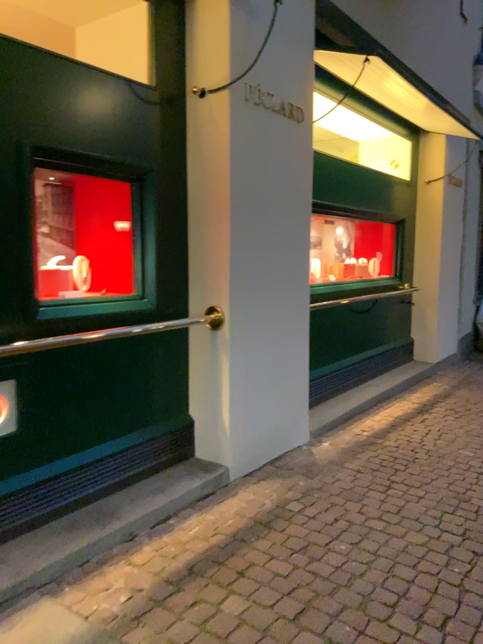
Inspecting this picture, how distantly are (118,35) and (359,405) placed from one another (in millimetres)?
3443

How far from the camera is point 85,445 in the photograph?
270 cm

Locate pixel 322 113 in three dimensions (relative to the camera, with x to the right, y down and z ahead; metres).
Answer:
(0.70, -1.74, 4.63)

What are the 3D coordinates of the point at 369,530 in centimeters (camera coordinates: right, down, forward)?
(64, 107, 266)

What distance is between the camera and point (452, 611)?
6.88 ft

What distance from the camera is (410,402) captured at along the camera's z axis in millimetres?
4926

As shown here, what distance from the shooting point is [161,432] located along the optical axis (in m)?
3.12

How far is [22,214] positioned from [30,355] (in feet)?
2.04

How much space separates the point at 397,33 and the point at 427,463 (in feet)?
12.2

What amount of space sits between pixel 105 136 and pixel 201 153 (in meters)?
0.63

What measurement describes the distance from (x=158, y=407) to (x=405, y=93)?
3.30 metres

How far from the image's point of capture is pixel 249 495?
9.86 feet

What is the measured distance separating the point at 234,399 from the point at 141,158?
1.48 meters

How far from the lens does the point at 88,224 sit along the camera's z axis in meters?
3.21

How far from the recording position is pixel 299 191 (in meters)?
3.54

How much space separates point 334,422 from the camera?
14.2 feet

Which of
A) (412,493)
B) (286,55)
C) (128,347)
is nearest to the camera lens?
(128,347)

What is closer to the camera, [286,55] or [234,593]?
[234,593]

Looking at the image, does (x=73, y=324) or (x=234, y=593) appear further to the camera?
(x=73, y=324)

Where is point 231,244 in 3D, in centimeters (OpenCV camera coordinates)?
(-5, -41, 310)

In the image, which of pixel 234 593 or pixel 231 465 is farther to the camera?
pixel 231 465

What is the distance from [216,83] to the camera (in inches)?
120

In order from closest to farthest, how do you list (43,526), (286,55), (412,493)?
(43,526)
(412,493)
(286,55)
